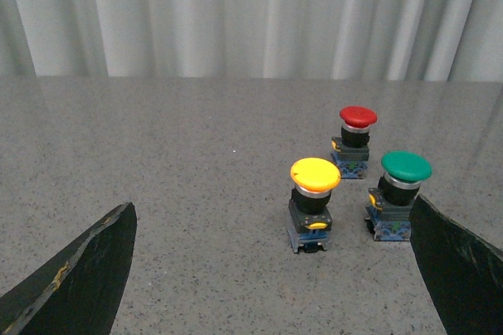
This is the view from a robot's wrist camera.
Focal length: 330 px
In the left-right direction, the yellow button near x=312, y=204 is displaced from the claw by 0.051m right.
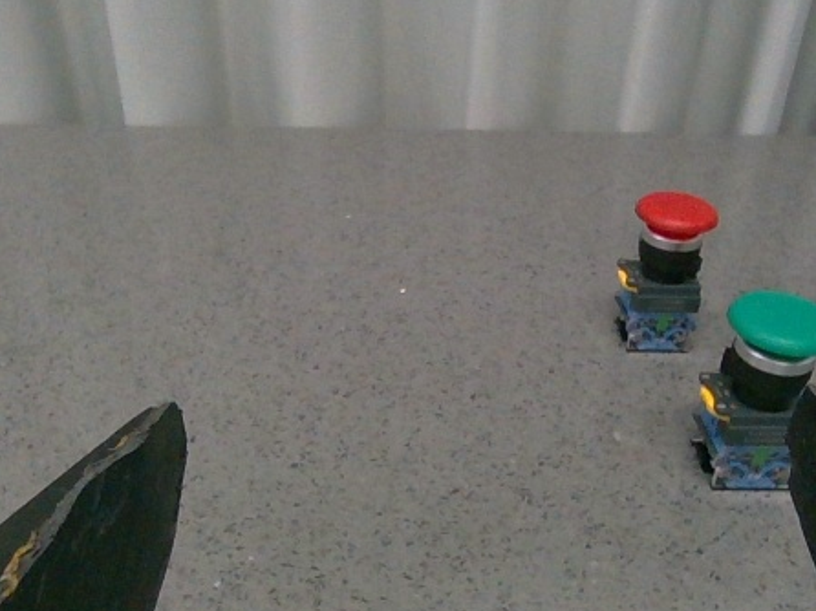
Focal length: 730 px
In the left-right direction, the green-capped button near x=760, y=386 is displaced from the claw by 0.123m right.
